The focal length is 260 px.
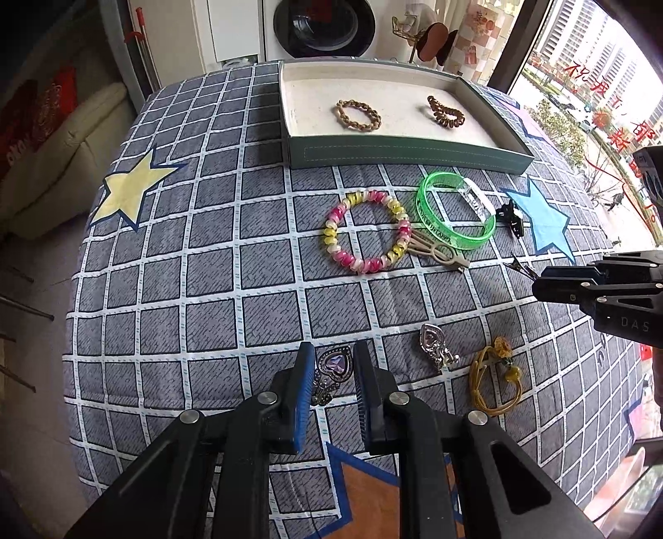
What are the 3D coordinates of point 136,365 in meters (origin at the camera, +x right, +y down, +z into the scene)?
(-0.144, 0.060, 0.138)

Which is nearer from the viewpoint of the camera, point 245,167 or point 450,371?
point 450,371

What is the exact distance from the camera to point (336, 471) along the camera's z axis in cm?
12.8

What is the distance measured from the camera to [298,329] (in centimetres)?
16.0

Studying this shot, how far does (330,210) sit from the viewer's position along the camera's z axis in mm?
195

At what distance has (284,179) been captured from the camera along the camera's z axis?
0.670ft

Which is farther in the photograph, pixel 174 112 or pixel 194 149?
pixel 174 112

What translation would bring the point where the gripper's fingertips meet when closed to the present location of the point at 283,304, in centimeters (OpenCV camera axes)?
(-3.3, -2.1, 3.5)

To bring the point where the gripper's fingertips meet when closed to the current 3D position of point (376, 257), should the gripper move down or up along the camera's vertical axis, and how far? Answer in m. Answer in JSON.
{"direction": "up", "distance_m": 0.054}

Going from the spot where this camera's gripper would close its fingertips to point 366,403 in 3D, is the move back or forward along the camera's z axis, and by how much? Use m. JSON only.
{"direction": "back", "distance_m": 0.056}

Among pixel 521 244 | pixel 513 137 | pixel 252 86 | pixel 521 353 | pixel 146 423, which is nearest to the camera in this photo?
pixel 146 423

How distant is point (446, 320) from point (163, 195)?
0.266 metres

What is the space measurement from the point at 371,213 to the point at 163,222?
179 millimetres

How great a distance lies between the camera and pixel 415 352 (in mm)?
160

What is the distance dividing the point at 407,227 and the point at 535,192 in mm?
223

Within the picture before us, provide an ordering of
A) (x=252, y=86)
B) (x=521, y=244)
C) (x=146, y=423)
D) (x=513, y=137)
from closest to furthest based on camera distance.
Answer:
(x=146, y=423)
(x=521, y=244)
(x=513, y=137)
(x=252, y=86)

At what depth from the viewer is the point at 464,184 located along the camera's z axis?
8.16 inches

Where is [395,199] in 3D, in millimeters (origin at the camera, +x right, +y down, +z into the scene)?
(52, -71, 204)

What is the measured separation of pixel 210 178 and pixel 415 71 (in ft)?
1.135

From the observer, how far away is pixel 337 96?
0.262 meters

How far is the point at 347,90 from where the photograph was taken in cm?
27.1

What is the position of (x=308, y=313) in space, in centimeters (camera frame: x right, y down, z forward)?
(-1.7, 2.0, 16.4)

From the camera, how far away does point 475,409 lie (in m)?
0.147

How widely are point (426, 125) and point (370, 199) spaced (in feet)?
0.506

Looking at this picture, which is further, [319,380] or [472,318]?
[472,318]

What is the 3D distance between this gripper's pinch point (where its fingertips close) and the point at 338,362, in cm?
1.6

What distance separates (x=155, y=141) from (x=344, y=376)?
1.103 feet
